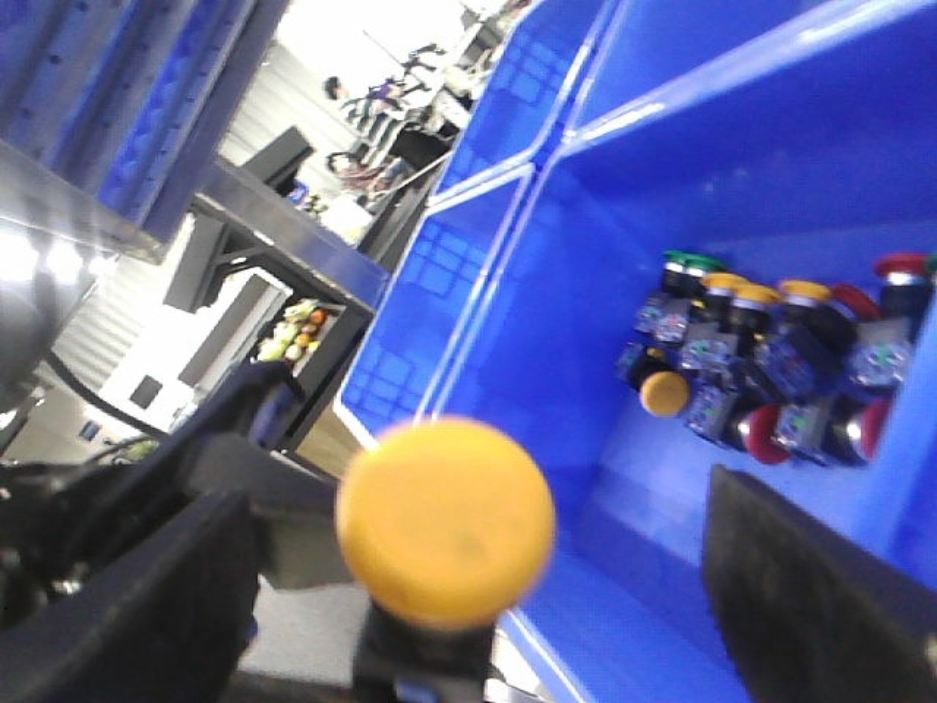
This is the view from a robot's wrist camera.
Is the button-filled crate at x=782, y=161 left or right of the gripper, and by how much? Roughly is fine.
Right 191 millimeters.
What forward advance puts the fingertips level with the button-filled crate at x=782, y=161? Roughly is fine.
361 millimeters.
